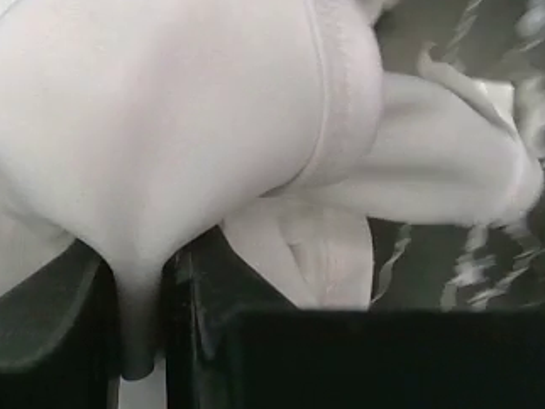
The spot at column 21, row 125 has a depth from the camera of 101 millimeters.
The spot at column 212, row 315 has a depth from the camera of 80 millimeters.
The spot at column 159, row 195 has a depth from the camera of 110 millimeters.
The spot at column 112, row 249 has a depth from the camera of 106 millimeters.
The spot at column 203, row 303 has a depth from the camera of 86 millimeters.
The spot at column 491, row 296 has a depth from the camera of 294 millimeters.
